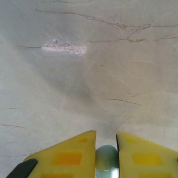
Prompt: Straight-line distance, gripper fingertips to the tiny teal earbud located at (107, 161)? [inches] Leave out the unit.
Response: 0.5

